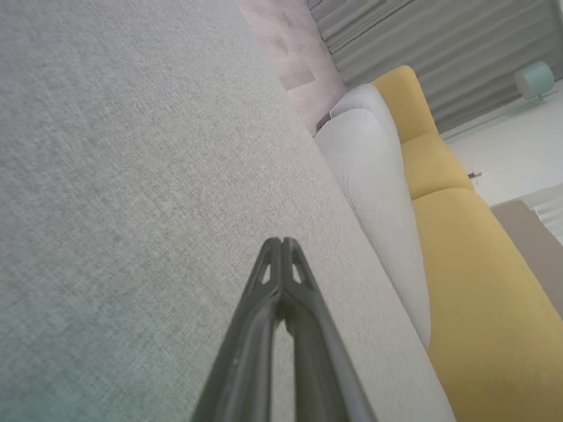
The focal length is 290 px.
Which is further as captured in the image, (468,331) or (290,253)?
(468,331)

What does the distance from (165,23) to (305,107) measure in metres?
1.62

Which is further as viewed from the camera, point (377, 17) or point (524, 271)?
point (377, 17)

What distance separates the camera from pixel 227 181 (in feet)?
0.61

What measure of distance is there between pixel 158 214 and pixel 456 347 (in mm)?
927

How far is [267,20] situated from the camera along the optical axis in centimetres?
171.6

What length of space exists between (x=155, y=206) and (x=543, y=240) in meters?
1.78

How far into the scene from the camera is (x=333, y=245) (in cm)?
28.4

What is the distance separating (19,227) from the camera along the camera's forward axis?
0.09 metres

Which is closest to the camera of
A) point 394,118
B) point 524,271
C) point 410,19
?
point 524,271

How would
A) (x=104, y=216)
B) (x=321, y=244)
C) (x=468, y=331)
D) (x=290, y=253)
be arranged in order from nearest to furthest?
(x=290, y=253)
(x=104, y=216)
(x=321, y=244)
(x=468, y=331)

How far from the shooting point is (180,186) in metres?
0.15

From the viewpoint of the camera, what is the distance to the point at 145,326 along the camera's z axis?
0.12 meters

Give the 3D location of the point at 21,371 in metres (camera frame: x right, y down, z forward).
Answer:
(-0.081, 0.050, 0.083)

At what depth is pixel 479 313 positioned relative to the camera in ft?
2.74

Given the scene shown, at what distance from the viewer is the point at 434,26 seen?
2943 mm

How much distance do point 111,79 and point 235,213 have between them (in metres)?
0.10

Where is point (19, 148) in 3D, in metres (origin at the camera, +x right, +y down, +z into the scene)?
(-0.096, -0.023, 0.101)

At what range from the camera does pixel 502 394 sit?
2.205 ft

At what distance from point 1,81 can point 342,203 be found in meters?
0.34

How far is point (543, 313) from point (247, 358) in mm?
1046

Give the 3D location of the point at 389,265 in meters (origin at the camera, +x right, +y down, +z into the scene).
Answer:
(0.251, 0.127, 0.661)

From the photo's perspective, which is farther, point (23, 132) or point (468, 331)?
point (468, 331)
